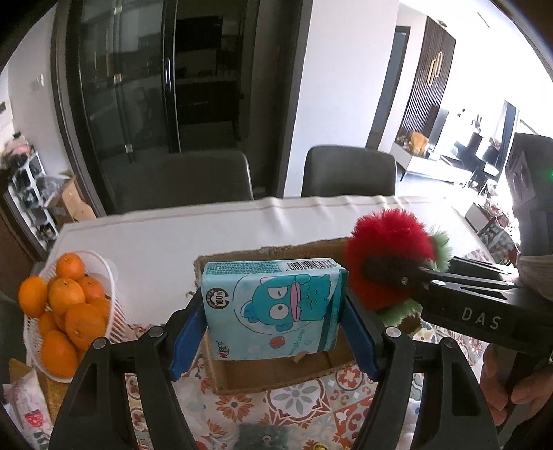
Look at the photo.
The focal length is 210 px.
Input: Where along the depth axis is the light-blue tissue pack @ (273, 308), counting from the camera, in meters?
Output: roughly 0.094 m
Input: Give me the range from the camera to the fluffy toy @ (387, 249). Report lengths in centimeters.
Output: roughly 12.0 cm
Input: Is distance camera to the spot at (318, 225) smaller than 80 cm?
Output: yes
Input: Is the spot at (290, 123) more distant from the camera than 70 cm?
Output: yes
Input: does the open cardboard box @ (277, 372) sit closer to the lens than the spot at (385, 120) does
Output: yes
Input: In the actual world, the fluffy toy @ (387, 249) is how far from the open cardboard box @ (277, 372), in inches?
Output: roughly 10.0 in
